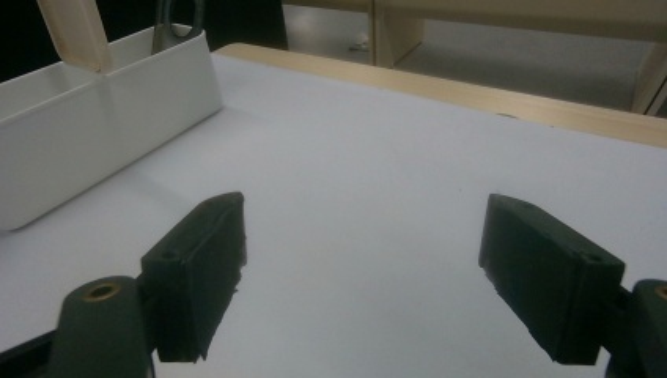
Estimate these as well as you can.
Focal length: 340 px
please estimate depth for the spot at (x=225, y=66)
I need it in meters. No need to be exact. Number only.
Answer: 0.54
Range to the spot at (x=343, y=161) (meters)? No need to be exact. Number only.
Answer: 0.34
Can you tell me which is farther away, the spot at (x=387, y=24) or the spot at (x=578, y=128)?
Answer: spot at (x=387, y=24)
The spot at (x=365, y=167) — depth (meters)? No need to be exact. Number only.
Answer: 0.33
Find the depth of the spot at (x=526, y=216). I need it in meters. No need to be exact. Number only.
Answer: 0.08
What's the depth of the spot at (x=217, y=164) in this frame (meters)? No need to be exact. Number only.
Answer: 0.36
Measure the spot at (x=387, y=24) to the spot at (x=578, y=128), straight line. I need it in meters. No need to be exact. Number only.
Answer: 1.68
